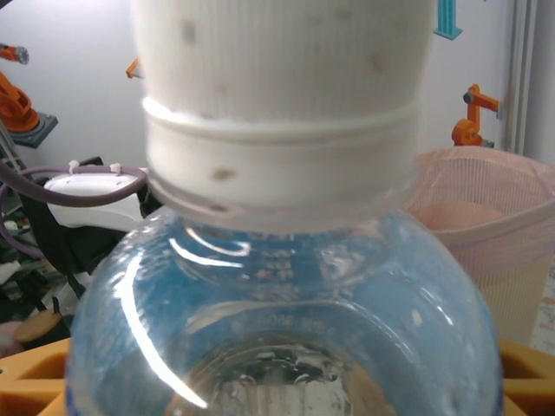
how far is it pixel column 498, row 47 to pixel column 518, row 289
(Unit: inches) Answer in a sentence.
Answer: The distance separating pixel column 498, row 47 and pixel column 518, row 289 is roughly 20.9 in.
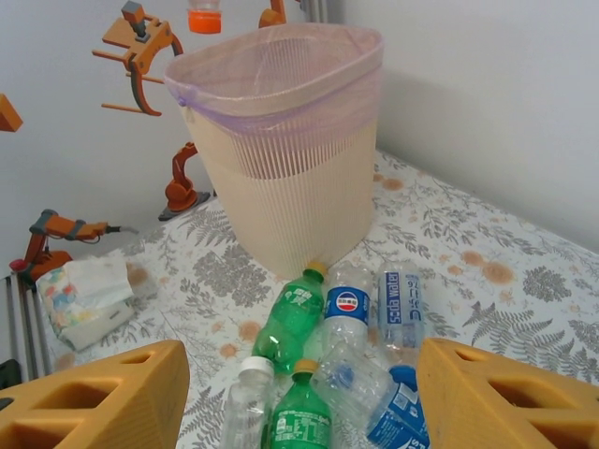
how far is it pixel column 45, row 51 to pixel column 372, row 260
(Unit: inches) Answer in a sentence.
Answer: The distance separating pixel column 45, row 51 and pixel column 372, row 260 is roughly 23.2 in.
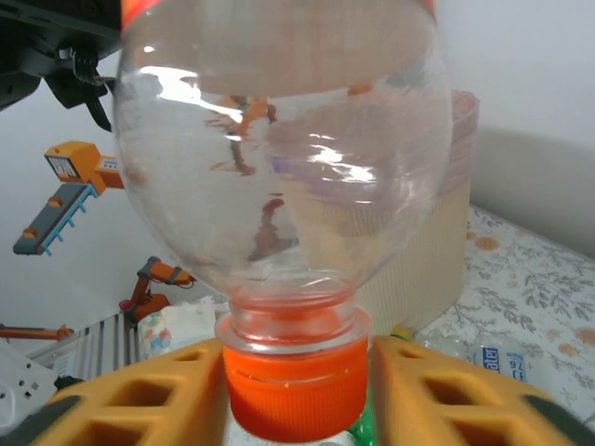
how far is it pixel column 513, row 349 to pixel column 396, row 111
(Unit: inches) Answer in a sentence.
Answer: The distance separating pixel column 513, row 349 and pixel column 396, row 111 is roughly 17.2 in.
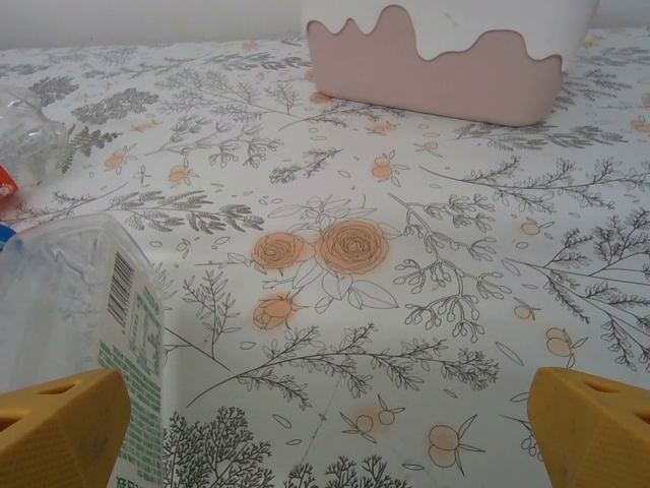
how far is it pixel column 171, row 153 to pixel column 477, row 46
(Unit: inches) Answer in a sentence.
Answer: The distance separating pixel column 171, row 153 and pixel column 477, row 46 is roughly 8.6 in.
